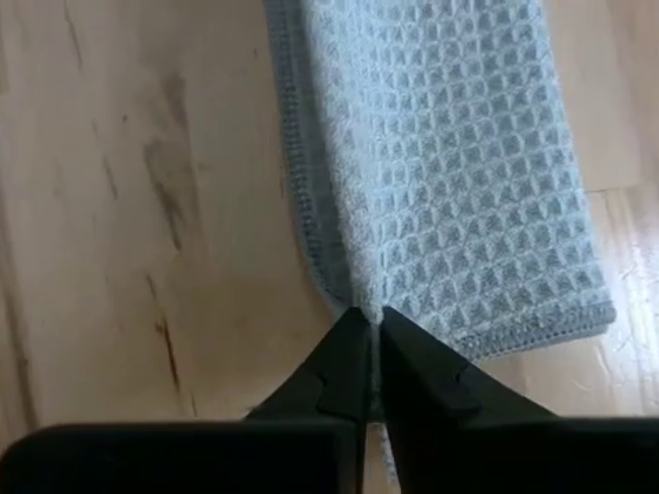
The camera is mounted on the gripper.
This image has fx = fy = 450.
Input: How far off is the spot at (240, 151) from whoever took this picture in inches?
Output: 5.1 in
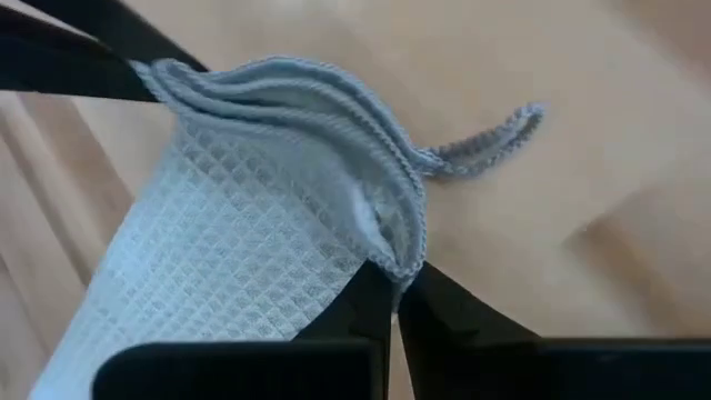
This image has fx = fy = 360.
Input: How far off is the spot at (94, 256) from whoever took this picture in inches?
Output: 8.0 in
